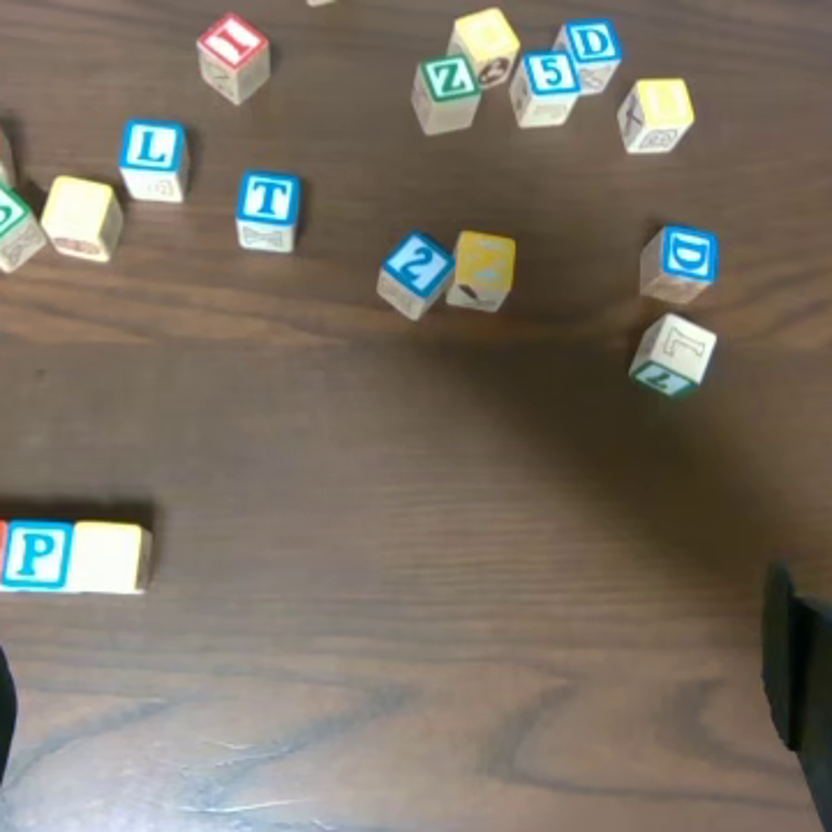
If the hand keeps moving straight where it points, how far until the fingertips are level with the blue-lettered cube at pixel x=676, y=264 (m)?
0.34 m in the pointing direction.

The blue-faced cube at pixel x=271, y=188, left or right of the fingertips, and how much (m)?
About 0.06 m to the left, I think.

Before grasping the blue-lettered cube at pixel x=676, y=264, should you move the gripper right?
yes

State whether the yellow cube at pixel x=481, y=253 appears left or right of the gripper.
I'm going with right.

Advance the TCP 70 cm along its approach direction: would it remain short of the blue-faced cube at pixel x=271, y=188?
no

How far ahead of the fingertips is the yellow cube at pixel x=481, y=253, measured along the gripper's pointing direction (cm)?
The yellow cube at pixel x=481, y=253 is 33 cm ahead.

